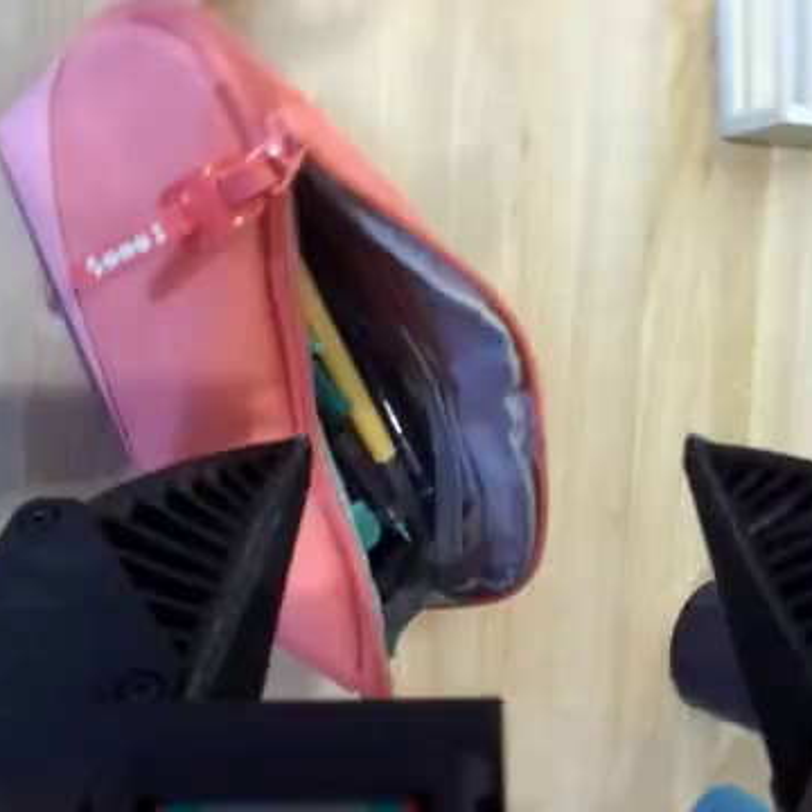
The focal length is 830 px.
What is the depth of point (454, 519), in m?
0.31
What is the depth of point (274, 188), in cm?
21.5
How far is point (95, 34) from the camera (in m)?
0.23
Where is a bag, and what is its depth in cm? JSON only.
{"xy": [222, 226], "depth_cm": 21.8}
